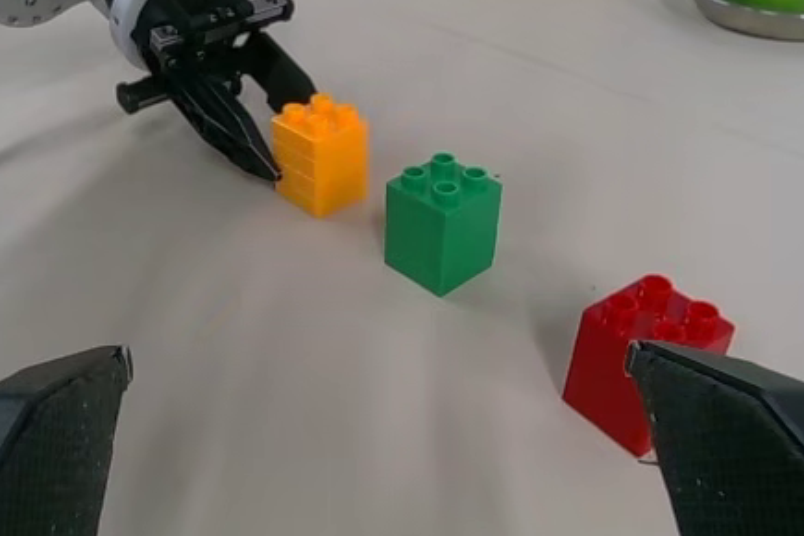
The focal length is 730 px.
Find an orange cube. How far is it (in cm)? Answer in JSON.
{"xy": [318, 135], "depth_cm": 30.8}
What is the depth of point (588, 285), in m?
0.288
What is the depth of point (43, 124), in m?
0.421
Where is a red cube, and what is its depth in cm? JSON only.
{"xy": [647, 309], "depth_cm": 21.7}
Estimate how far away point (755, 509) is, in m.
0.074
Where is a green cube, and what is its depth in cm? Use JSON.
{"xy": [442, 204], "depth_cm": 26.4}
